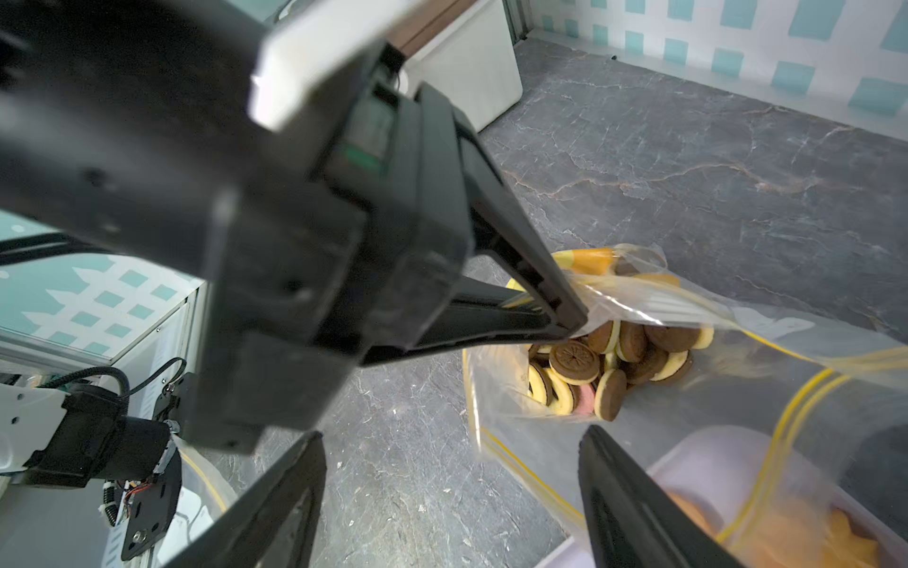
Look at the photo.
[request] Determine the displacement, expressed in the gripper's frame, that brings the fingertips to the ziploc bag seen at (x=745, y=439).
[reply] right 17.1 cm; down 7.2 cm; forward 6.3 cm
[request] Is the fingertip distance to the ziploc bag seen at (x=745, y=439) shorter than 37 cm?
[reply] yes
